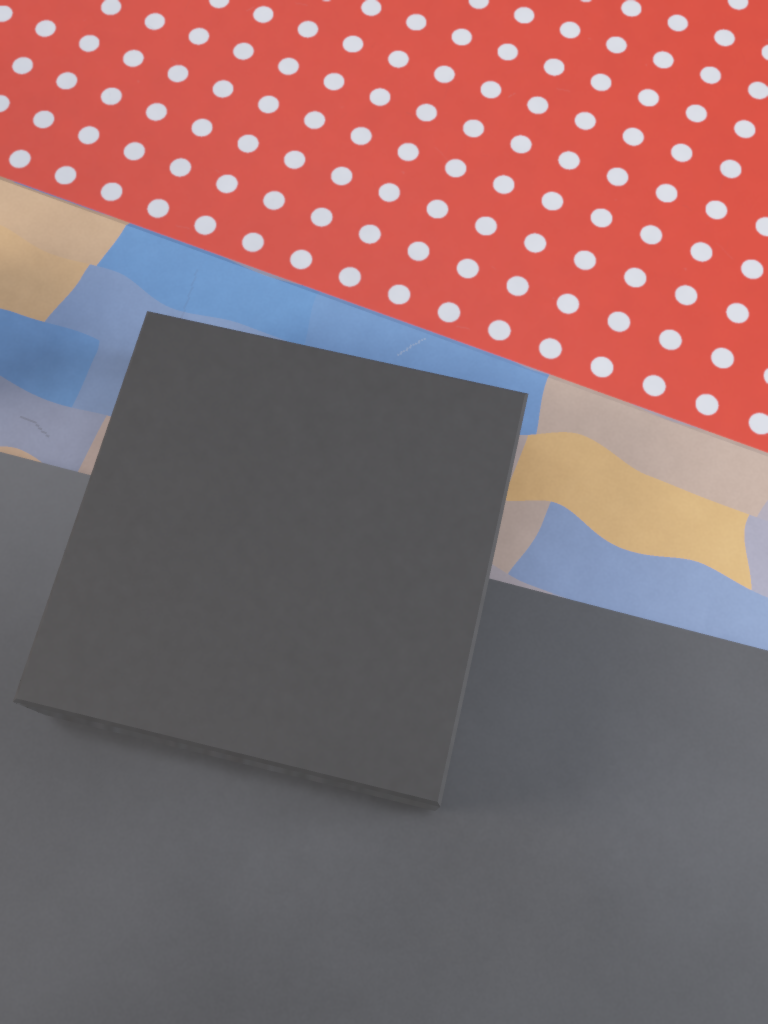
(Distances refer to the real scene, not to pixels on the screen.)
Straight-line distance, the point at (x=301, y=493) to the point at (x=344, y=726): 5.2 cm.
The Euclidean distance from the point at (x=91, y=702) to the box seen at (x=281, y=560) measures 4.9 cm.
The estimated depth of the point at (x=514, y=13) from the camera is 125.8 cm.
